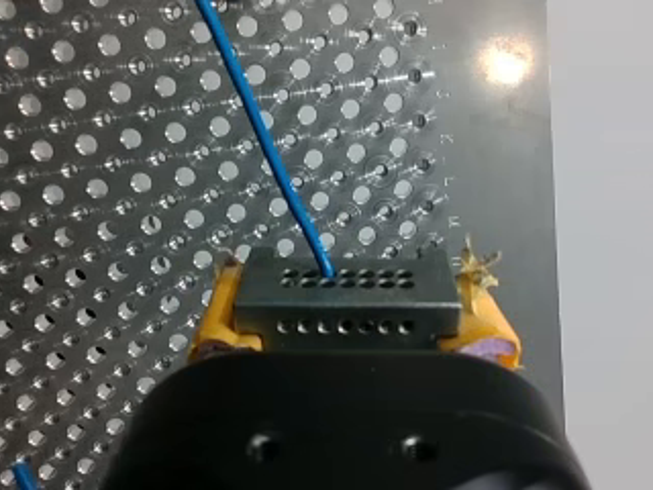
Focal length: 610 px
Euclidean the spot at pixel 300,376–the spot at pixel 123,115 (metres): 0.23
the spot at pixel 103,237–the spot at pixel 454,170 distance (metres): 0.18
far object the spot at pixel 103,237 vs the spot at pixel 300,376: spot at pixel 103,237
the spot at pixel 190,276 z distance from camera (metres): 0.31
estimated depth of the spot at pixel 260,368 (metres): 0.09
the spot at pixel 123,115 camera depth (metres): 0.29
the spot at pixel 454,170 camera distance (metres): 0.31
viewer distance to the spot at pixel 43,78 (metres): 0.28
